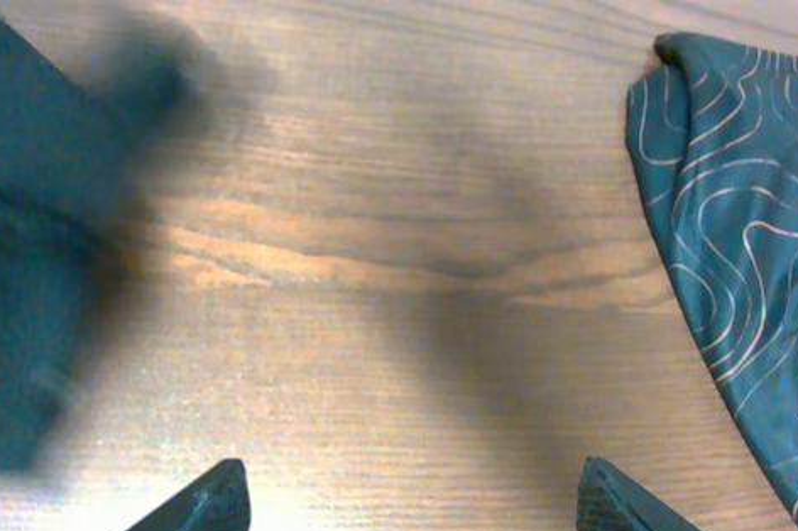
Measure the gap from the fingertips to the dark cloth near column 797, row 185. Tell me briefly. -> 35.6 centimetres from the fingertips.
